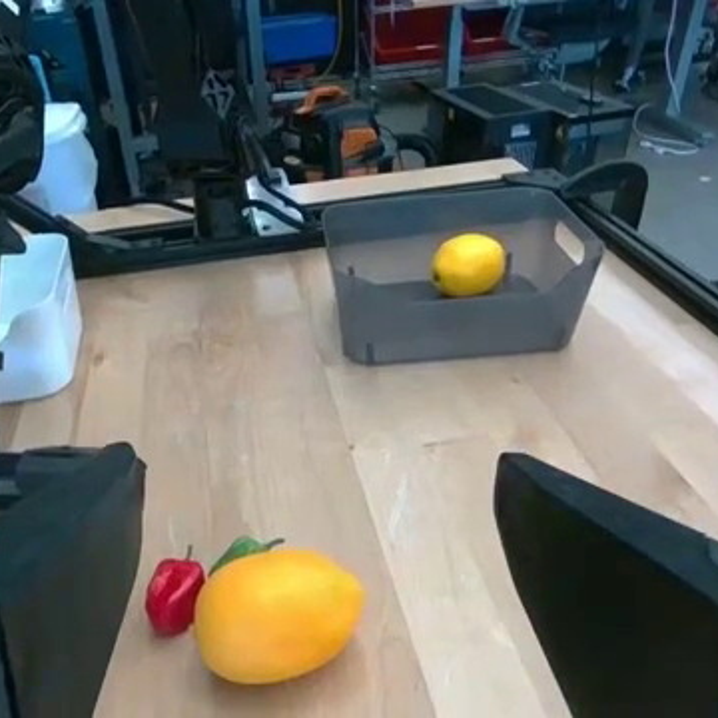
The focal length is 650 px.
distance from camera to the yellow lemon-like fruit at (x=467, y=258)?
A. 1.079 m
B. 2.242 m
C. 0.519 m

C

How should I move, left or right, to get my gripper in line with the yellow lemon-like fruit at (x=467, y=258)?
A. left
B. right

B

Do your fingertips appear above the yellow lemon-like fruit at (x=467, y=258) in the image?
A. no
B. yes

A

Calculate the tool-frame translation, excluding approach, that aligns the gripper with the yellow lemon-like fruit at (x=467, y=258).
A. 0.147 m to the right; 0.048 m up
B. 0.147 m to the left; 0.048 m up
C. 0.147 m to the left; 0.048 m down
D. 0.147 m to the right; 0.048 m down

D

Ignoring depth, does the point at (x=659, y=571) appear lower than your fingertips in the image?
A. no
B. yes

B

